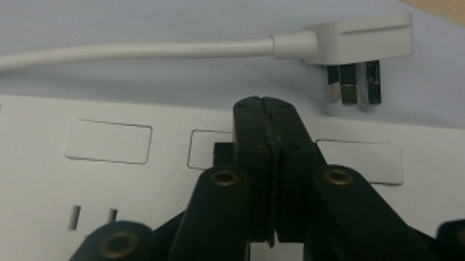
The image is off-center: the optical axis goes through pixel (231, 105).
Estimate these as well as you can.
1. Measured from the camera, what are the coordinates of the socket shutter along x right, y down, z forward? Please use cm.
(-4.4, 1.4, 12.0)
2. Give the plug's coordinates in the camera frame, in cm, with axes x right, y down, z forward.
(4.3, -2.0, 12.1)
